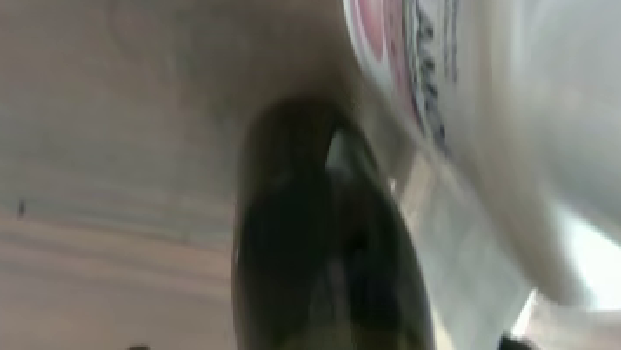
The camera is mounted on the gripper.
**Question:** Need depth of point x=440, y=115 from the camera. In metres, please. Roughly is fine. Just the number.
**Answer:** 0.09

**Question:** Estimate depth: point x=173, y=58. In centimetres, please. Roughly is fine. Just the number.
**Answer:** 15

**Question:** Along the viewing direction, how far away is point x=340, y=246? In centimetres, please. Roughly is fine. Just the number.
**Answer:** 10

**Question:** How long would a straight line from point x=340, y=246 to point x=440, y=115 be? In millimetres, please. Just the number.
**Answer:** 30

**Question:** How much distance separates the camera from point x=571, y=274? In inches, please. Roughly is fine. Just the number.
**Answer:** 3

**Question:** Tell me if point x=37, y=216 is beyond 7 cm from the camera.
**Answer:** Yes

